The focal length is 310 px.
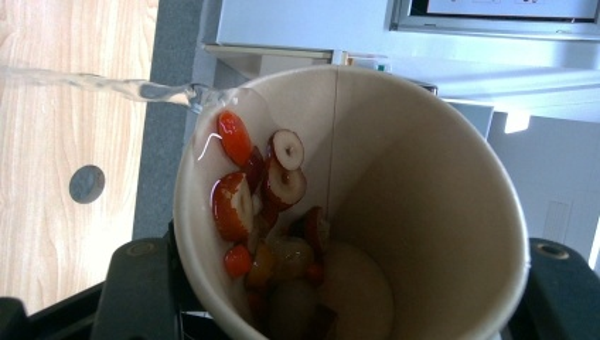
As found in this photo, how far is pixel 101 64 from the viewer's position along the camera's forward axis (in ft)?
1.23

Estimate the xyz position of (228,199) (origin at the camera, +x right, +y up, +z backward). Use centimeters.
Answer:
(-1.9, -0.8, -8.2)

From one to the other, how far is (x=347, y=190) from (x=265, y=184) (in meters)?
0.05

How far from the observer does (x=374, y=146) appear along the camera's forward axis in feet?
0.37

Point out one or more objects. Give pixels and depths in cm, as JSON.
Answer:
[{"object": "cup", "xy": [395, 191], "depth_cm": 11.2}]

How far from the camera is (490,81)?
146.6cm

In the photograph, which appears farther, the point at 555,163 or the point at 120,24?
the point at 555,163

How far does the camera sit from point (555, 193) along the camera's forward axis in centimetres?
200.7

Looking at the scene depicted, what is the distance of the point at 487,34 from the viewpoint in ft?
4.03

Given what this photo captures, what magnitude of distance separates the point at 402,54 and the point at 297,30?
48.6cm

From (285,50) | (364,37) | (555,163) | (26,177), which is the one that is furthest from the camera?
(555,163)

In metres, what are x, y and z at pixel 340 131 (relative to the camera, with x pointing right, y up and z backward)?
(0.015, 0.014, -0.113)

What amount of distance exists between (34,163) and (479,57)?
4.767ft

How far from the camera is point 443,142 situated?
0.09m

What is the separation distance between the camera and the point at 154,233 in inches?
56.62

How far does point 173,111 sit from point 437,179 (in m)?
1.48

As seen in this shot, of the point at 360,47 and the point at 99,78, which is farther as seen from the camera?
the point at 360,47

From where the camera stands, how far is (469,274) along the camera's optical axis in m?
0.07
